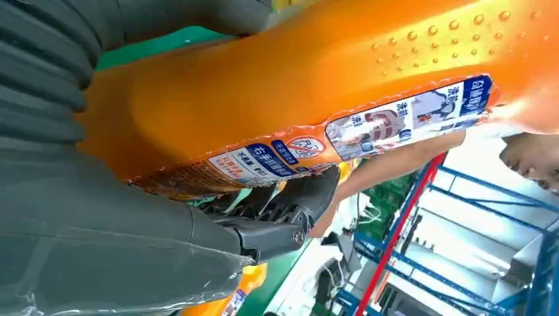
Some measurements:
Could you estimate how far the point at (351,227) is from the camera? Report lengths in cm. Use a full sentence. The camera sees the point at (351,227) at a depth of 90 cm.
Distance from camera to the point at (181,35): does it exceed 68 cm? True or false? false
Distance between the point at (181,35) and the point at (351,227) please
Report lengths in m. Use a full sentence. As the crow flies, the point at (181,35) to the point at (351,227) is 0.78 m.
